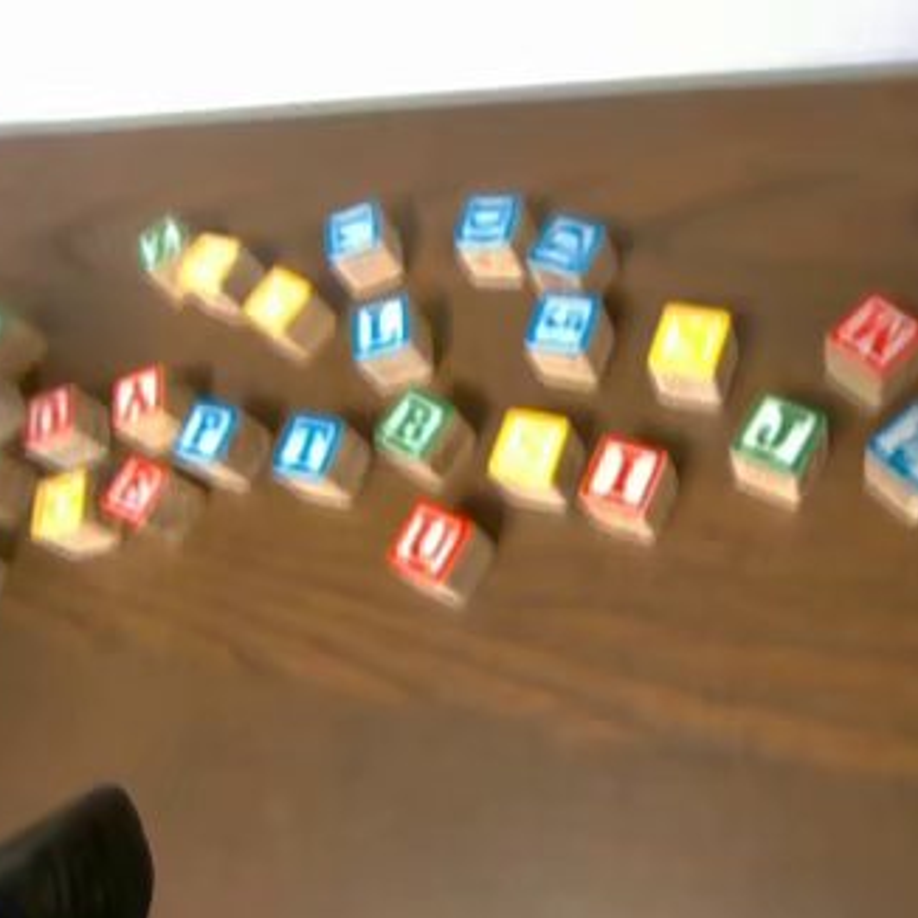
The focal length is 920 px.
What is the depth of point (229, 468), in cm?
44.9
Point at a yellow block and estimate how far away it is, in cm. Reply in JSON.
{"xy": [691, 325], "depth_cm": 39.7}
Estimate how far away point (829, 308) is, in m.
0.418
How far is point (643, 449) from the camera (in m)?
0.415
